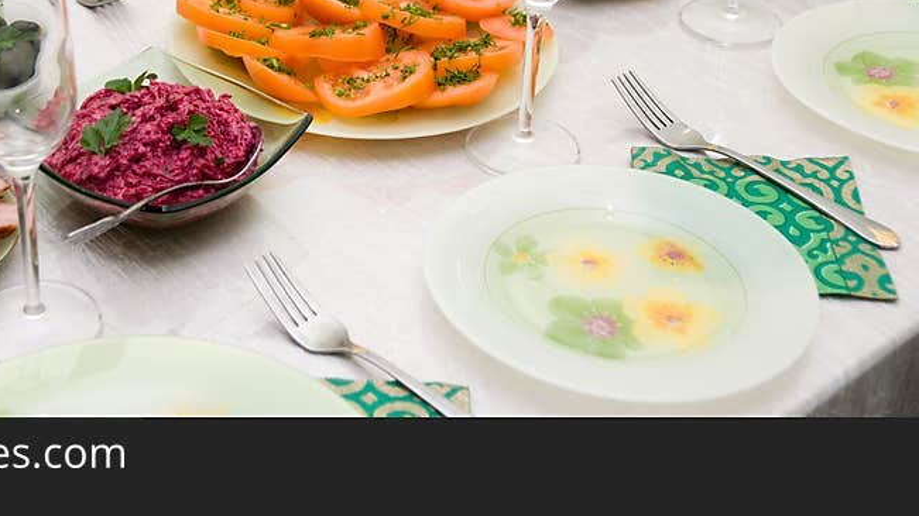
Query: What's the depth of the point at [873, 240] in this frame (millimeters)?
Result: approx. 1120 mm
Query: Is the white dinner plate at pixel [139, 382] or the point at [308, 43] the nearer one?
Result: the white dinner plate at pixel [139, 382]
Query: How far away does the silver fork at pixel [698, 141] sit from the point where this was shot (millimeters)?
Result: approx. 1209 mm
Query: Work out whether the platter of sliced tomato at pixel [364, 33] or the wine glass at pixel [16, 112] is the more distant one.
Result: the platter of sliced tomato
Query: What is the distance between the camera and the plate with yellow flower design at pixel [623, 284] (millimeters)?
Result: approx. 1088 mm
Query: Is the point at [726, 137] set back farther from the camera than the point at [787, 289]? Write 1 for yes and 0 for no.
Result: 1
